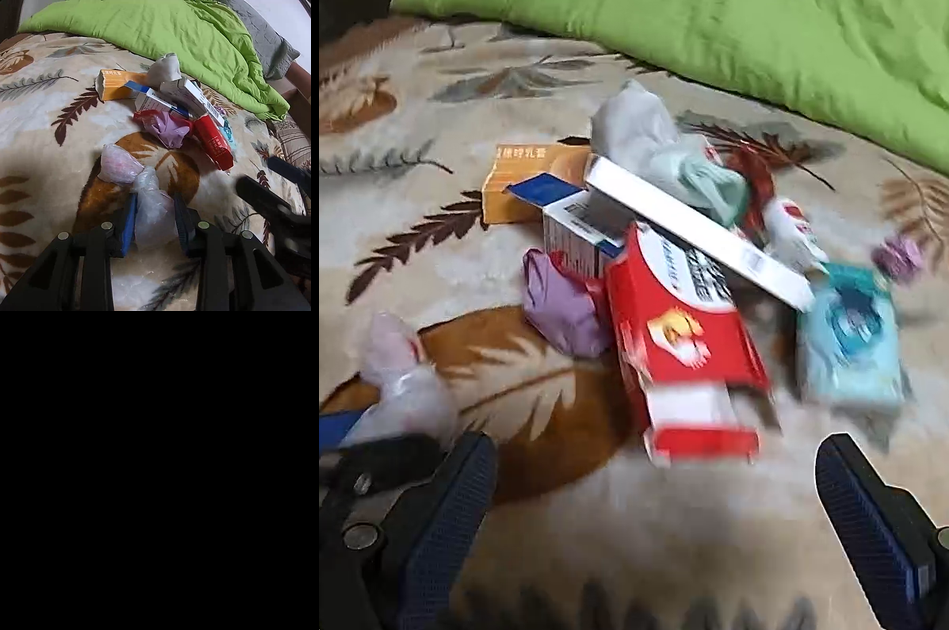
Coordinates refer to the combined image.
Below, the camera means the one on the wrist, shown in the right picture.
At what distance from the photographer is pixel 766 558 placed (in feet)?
0.561

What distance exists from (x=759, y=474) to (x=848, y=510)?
4.30 inches

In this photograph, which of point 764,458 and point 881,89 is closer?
point 764,458

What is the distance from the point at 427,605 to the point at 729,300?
0.162m

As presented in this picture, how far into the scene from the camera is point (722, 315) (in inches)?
7.51

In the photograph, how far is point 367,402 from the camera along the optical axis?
0.204 meters

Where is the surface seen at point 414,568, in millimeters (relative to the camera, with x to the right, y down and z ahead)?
(-38, 43, 69)

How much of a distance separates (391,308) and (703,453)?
183 millimetres

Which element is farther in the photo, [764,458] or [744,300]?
[744,300]

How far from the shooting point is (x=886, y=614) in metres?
0.068

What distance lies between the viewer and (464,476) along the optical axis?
0.317 ft

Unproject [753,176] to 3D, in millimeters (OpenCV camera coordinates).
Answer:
(68, -79, 264)

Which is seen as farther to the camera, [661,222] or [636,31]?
[636,31]

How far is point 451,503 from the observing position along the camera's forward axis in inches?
3.48

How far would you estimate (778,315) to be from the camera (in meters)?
0.262

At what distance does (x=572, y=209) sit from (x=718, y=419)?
139 millimetres

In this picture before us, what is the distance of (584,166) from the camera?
0.305 meters
